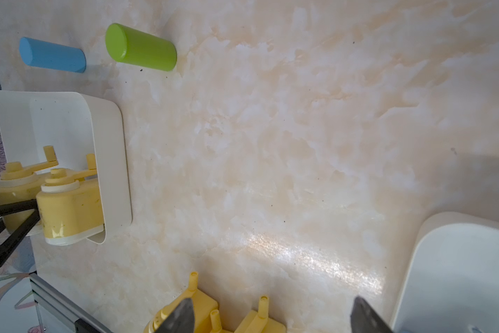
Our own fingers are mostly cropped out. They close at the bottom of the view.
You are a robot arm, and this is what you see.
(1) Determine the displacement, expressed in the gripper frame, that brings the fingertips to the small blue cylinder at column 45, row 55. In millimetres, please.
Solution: left by 278, then up by 89, then forward by 253
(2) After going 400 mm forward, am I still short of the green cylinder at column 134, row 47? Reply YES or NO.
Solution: NO
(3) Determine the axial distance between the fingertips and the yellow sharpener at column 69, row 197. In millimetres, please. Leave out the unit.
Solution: 174
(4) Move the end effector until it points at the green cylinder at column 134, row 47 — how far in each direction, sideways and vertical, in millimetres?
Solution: left by 127, then up by 94
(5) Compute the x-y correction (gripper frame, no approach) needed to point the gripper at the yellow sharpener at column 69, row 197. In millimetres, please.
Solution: left by 241, then down by 51
